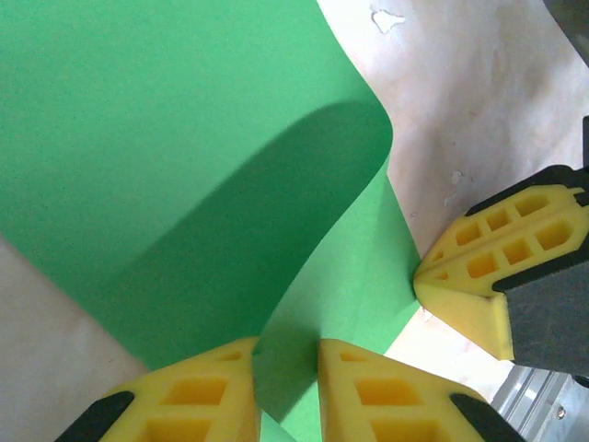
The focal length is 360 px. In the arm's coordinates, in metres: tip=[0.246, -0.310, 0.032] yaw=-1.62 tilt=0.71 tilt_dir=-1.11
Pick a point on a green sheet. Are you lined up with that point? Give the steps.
Green sheet: pixel (195, 147)
Going straight down, the gripper lands at: (291, 356)
Gap right in the picture ~ -0.018 m
Gap up in the picture ~ 0.053 m
Picture right, in the arm's axes = (cos(yaw), sin(yaw)) = (cos(-1.62), sin(-1.62)) = (-0.049, -0.999)
Picture up, in the arm's axes = (-sin(yaw), cos(yaw)) = (0.999, -0.049)
Move = gap right * picture right + gap up * picture up = -0.018 * (-0.049, -0.999) + 0.053 * (0.999, -0.049) = (0.054, 0.015) m
Goal = tip + move = (0.246, -0.310) + (0.054, 0.015) = (0.300, -0.295) m
Distance to move = sqrt(0.054**2 + 0.015**2) = 0.056 m
Lined up (within 0.02 m)? 0.056 >= 0.02, so no
